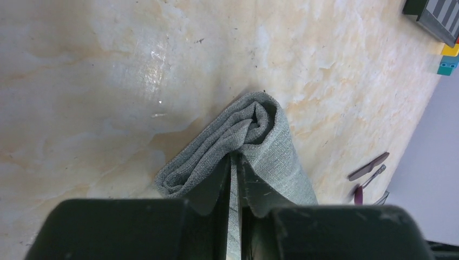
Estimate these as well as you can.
The cloth located at [249, 130], as compared with the knife located at [376, 162], is found further to the left in the image.
Pushing the cloth located at [249, 130] to the knife located at [376, 162] moves it, in depth from the camera, farther
